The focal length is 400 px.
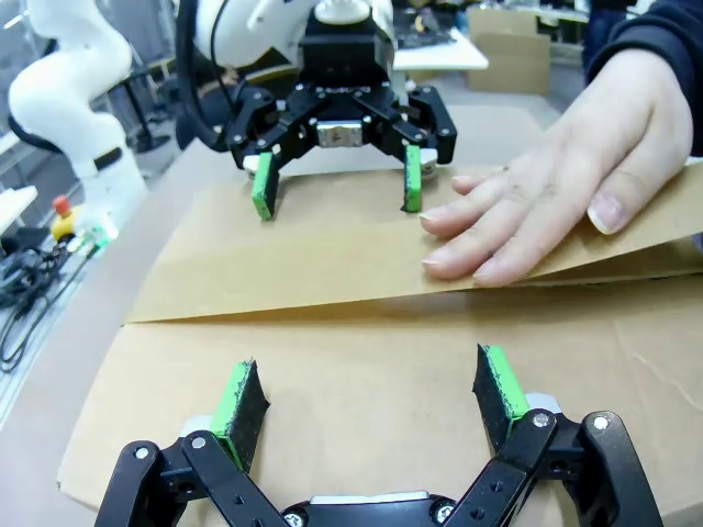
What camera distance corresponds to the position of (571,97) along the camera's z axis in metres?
3.18

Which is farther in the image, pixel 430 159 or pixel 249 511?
pixel 430 159

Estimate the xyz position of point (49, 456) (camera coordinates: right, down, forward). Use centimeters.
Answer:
(-24.9, 15.2, 23.7)

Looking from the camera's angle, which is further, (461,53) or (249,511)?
(461,53)

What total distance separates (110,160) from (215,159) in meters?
0.19

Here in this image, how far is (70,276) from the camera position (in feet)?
2.02

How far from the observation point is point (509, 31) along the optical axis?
2896mm

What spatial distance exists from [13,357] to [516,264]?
0.75 metres

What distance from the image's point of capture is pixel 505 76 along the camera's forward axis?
3084 millimetres

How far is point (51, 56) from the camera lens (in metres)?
0.42

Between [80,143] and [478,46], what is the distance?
3.32 meters

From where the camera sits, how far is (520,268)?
0.19 m

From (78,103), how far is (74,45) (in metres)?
0.11

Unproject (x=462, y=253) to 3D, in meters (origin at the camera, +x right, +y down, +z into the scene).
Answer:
(0.058, -0.010, 0.204)

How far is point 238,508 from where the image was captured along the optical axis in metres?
0.08

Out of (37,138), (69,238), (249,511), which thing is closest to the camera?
(249,511)

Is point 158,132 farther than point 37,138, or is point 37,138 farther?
point 158,132

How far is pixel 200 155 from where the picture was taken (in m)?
0.61

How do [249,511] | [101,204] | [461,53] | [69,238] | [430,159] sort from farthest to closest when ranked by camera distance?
[461,53] > [69,238] > [101,204] > [430,159] > [249,511]

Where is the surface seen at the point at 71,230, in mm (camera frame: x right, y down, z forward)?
(-600, -90, 709)

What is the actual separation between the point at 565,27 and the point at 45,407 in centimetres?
603.3

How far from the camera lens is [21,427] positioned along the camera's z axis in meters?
0.26

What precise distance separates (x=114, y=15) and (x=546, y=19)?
204.84 inches
